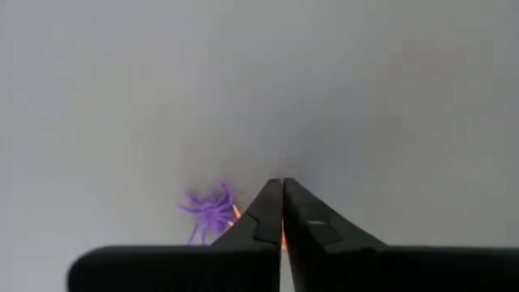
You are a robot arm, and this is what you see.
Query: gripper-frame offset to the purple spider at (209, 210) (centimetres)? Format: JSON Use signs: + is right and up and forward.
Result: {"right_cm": -3.3, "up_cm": -1.4, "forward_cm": 0.5}
